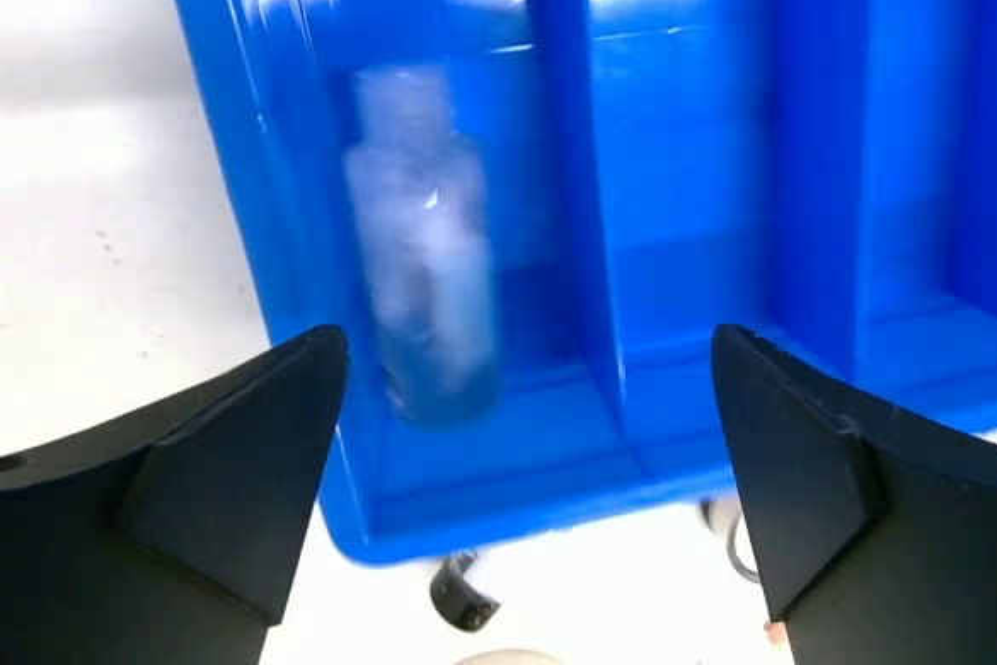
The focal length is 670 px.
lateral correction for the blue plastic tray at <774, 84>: right 9cm
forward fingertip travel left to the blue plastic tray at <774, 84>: 12cm
